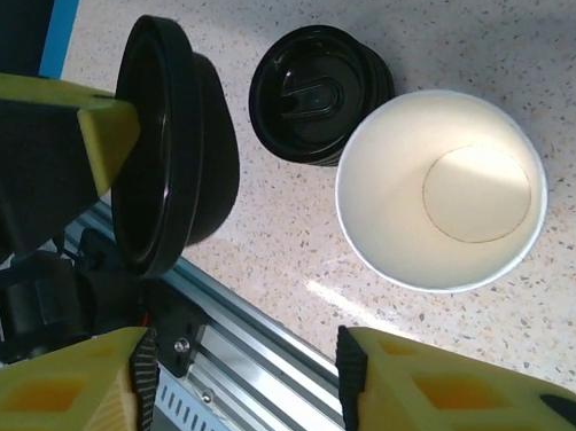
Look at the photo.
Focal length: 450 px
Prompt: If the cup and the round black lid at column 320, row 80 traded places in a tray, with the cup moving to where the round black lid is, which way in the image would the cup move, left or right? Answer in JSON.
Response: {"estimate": "left"}

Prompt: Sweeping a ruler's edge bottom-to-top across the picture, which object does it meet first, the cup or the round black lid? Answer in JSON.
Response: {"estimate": "the cup"}

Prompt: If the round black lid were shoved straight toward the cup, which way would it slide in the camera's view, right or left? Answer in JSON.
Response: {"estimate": "right"}

